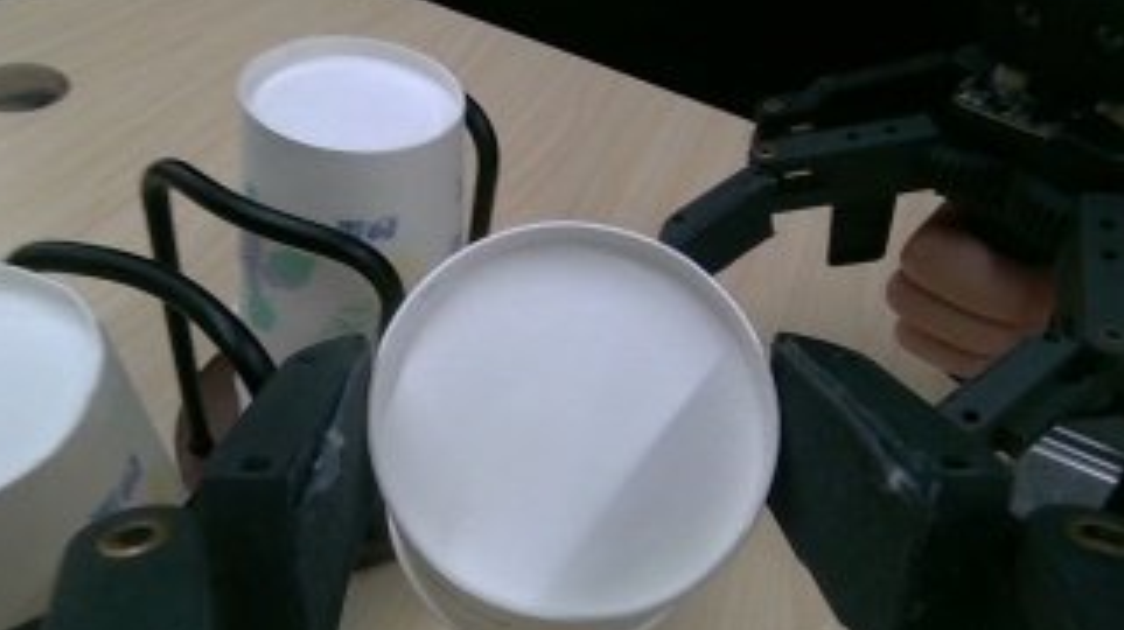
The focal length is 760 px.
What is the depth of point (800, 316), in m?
0.37
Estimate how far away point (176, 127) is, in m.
0.39
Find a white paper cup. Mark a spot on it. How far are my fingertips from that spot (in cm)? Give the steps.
Where the fingertips would meet: pixel (562, 393), depth ~ 11.4 cm
White paper cup: pixel (576, 421), depth ~ 9.2 cm
Ahead = object depth - fingertip depth = 9.2 - 11.4 = -2.2 cm
Right of the fingertips ~ 0.0 cm
Down from the fingertips ~ 0.2 cm
Total distance = sqrt(ahead**2 + right**2 + down**2) = sqrt((-2.2)**2 + 0.0**2 + 0.2**2) = 2.2 cm
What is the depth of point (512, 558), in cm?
8.7
